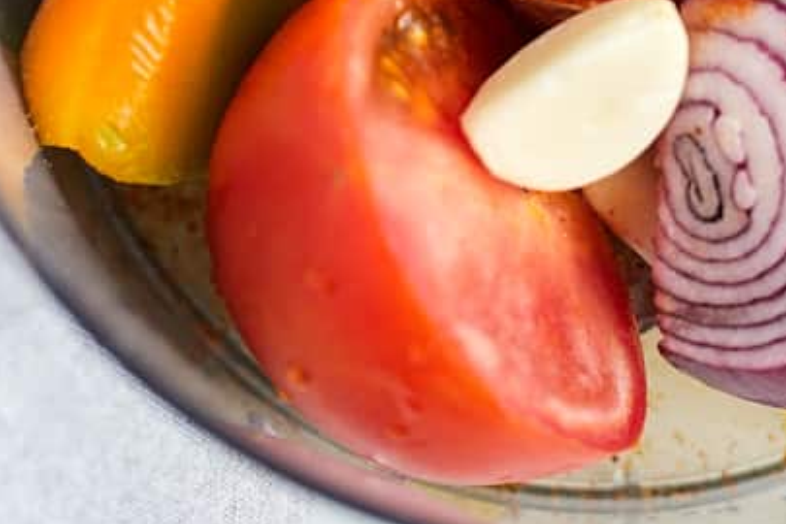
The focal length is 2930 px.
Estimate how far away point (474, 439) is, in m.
0.340
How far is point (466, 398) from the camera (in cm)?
33.4
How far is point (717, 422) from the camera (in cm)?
37.7
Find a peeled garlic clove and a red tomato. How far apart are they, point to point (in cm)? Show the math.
Peeled garlic clove: pixel (583, 96), depth ≈ 33.6 cm
Red tomato: pixel (414, 243), depth ≈ 33.3 cm
Offset across the image ≈ 2.5 cm
Depth offset = 33.6 − 33.3 = 0.3 cm
Distance = √(offset across the image² + depth offset²) = √(2.5² + 0.3²) = 2.5 cm
